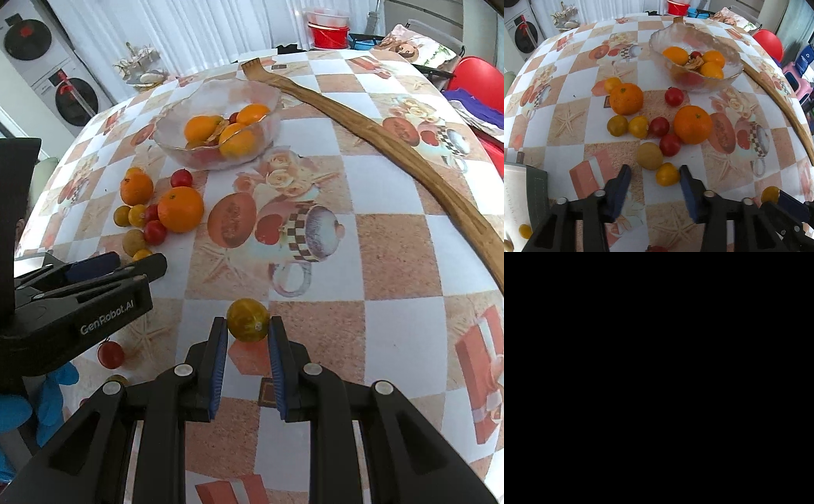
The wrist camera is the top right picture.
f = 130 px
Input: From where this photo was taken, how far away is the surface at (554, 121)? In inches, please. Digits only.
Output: 5.6
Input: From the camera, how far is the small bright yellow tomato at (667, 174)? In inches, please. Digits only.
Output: 4.2
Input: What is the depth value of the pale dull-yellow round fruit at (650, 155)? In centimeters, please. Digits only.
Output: 11.1
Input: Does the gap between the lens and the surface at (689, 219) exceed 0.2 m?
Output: no
